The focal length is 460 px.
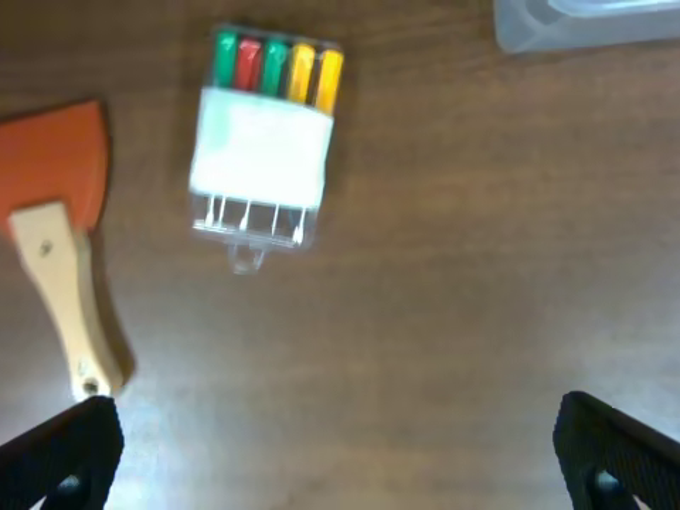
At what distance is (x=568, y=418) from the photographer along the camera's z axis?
0.09 metres

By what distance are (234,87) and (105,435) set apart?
196mm

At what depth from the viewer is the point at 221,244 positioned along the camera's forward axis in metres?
0.28

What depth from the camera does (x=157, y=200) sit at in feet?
0.90

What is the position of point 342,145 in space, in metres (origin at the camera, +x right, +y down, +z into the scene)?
(0.001, -0.062, 0.261)

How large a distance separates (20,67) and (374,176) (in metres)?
0.22

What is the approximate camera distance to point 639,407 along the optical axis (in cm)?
27.1

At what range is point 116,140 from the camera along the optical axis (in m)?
0.27

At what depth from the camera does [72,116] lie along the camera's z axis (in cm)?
26.7

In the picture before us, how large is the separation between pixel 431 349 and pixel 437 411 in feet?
0.13

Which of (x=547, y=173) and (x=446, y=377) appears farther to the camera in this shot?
(x=446, y=377)

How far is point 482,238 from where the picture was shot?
0.863 feet

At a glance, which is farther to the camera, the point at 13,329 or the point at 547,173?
the point at 13,329

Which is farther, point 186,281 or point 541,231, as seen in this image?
point 186,281

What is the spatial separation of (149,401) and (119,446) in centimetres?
22.3

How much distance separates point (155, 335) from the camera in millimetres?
290

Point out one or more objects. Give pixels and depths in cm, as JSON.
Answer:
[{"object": "wooden handle", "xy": [43, 227], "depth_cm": 26.7}]

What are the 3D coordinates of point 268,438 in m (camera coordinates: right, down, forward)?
(-0.046, 0.118, 0.295)
